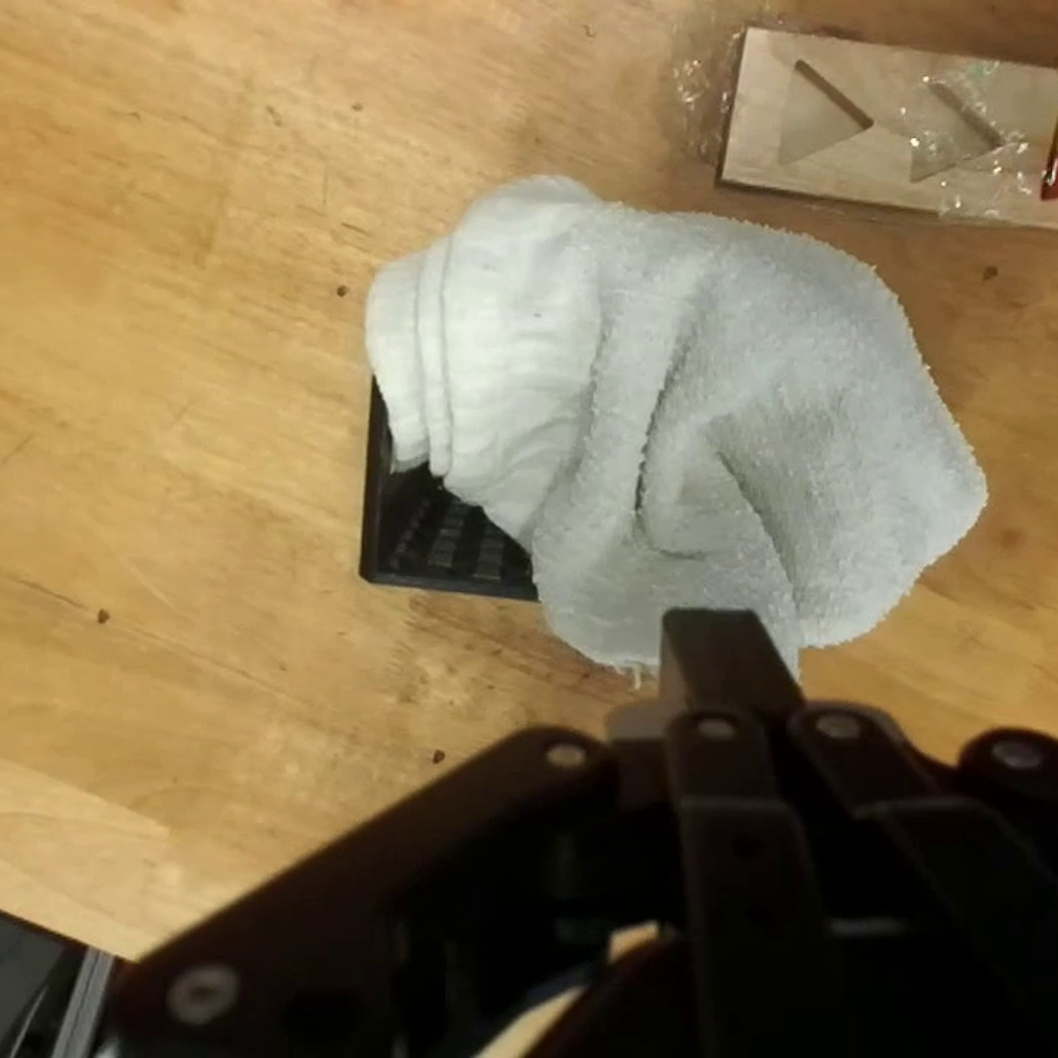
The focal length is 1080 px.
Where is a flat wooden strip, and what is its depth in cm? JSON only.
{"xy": [1023, 181], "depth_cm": 39.2}
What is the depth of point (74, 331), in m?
0.425
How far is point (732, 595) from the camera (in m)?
0.209
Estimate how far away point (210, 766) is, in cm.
46.5
